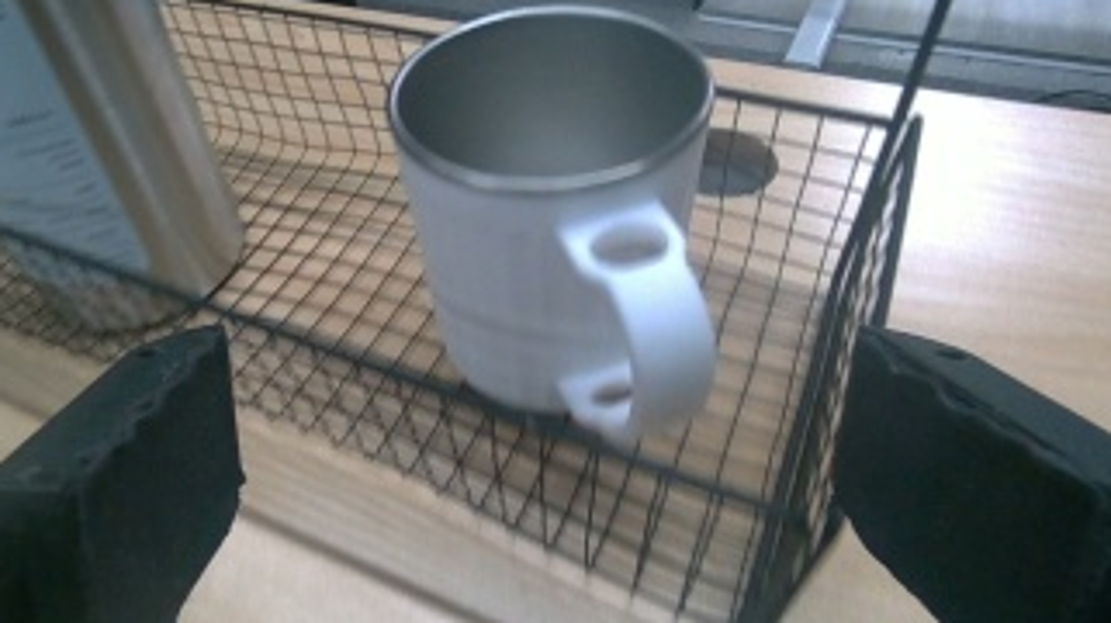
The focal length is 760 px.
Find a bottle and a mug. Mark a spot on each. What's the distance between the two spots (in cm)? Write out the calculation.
Bottle: pixel (32, 77), depth ≈ 22.2 cm
Mug: pixel (552, 202), depth ≈ 17.7 cm
Gap across the image ≈ 15.5 cm
Depth gap = 22.2 - 17.7 = 4.5 cm
Total distance = sqrt(gap across the image^2 + depth gap^2) = sqrt(15.5^2 + 4.5^2) = 16.1 cm
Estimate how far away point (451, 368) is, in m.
0.27
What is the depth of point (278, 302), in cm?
30.2
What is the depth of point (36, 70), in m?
0.22
